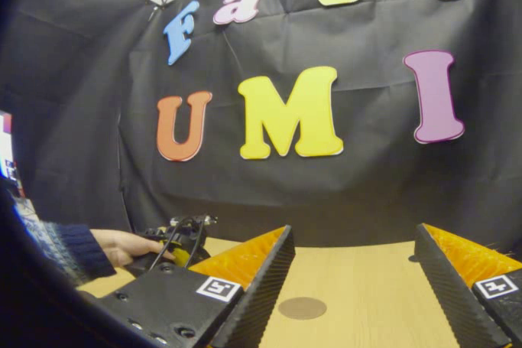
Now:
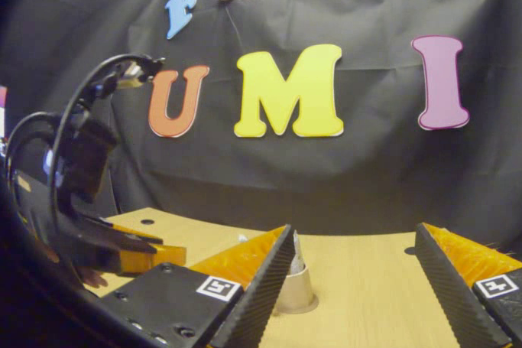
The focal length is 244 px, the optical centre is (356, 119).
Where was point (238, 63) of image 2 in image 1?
[239, 88]
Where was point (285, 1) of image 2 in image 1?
[279, 23]
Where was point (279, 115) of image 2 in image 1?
[281, 137]
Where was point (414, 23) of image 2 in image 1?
[405, 38]
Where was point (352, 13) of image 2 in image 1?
[345, 32]
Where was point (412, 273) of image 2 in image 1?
[414, 279]
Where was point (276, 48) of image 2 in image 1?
[274, 72]
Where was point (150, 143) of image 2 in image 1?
[160, 167]
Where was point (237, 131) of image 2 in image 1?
[243, 154]
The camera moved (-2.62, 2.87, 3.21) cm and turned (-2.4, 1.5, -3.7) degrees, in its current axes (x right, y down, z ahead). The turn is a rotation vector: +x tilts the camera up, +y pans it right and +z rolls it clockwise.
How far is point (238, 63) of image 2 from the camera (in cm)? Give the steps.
Same point in image 1: (239, 88)
Lens distortion: too large to triangulate
Depth ≈ 77.3 cm
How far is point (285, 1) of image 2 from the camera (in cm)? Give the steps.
Same point in image 1: (279, 23)
Lens distortion: too large to triangulate
Depth ≈ 82.0 cm
